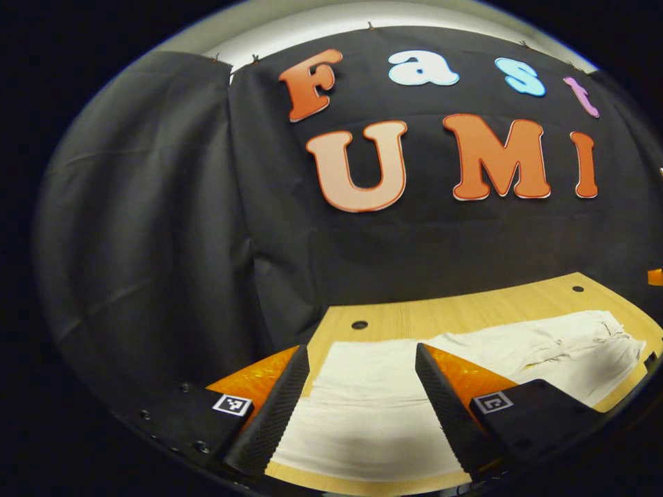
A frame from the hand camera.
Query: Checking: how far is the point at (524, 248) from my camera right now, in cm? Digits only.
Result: 55.7
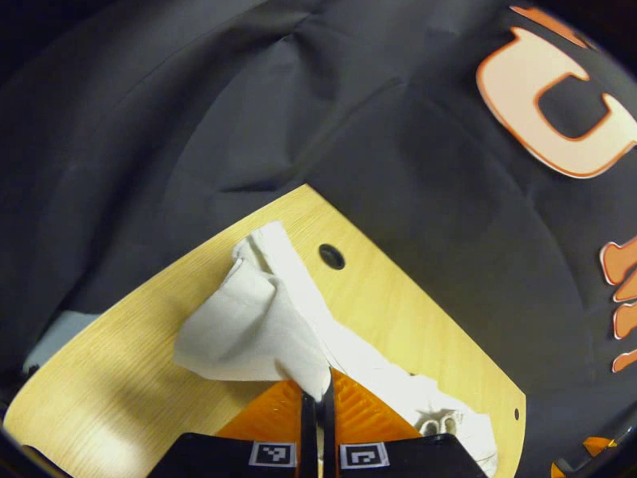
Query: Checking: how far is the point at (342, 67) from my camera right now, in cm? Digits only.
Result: 35.6
